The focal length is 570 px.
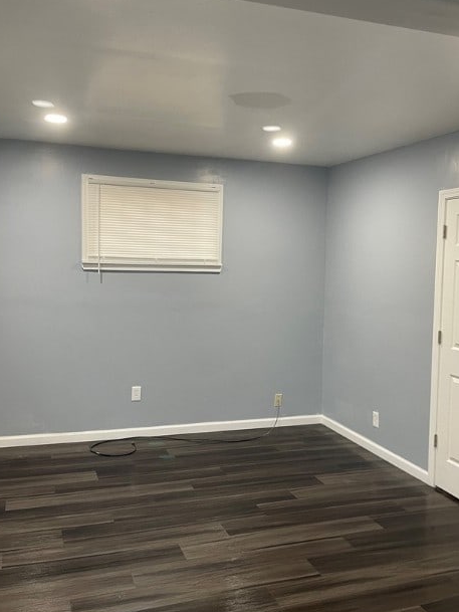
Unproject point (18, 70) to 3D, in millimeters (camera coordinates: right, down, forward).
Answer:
(-1032, -1150, 2767)

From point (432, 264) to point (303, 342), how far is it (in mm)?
1646

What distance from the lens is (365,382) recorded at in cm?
479

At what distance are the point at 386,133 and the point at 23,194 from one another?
9.11ft

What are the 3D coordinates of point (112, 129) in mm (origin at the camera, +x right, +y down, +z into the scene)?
(-815, -1236, 3962)

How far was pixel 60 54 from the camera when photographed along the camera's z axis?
8.33ft

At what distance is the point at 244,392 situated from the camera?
5182mm

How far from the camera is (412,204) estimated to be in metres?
4.20

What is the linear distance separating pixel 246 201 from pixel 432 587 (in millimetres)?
3363

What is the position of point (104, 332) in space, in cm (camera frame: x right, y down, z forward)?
(-104, 22, 474)

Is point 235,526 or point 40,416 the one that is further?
point 40,416

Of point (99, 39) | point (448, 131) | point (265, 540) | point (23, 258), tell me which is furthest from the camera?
point (23, 258)

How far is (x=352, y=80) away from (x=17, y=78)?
169 cm

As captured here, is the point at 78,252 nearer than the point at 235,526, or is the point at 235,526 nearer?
the point at 235,526

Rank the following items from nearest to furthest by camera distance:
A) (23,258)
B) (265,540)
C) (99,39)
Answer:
(99,39)
(265,540)
(23,258)

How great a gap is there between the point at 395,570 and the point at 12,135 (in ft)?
12.6

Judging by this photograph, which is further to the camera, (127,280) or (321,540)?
(127,280)

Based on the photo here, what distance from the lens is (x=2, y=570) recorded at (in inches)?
109

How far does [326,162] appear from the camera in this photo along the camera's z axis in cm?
506

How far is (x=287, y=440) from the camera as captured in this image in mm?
4949

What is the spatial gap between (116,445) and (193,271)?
1595mm

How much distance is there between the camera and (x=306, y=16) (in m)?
2.07

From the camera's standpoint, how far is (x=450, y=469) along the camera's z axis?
12.6ft
